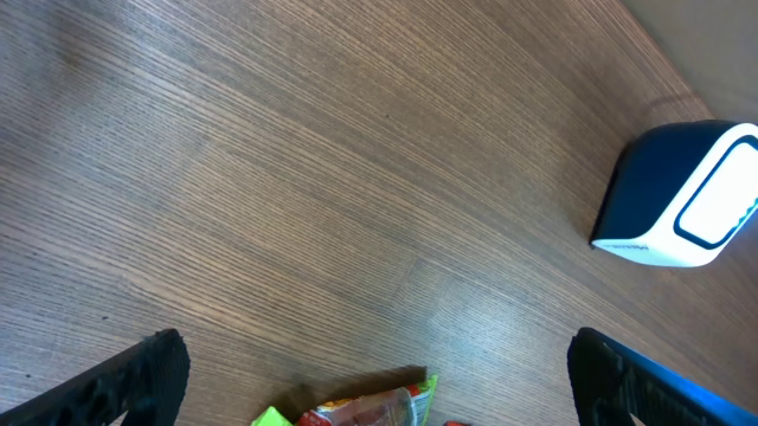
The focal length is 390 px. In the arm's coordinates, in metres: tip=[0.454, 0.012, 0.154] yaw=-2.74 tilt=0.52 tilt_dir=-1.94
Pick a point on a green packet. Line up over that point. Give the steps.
Green packet: pixel (400, 406)
Going straight down, the gripper lands at: (283, 243)
Error right in the image ~ 0.078 m
Error up in the image ~ -0.118 m
Image right, in the arm's axes = (cos(yaw), sin(yaw)) = (cos(-2.74), sin(-2.74)) = (-0.920, -0.391)
Image up, in the arm's axes = (-sin(yaw), cos(yaw)) = (0.391, -0.920)
Move = error right * image right + error up * image up = 0.078 * (-0.920, -0.391) + (-0.118) * (0.391, -0.920) = (-0.118, 0.078) m
Target = tip + move = (0.454, 0.012) + (-0.118, 0.078) = (0.336, 0.090) m
Distance to move = sqrt((-0.118)**2 + 0.078**2) = 0.141 m
Lined up before the move (within 0.02 m)? 0.141 >= 0.02, so no
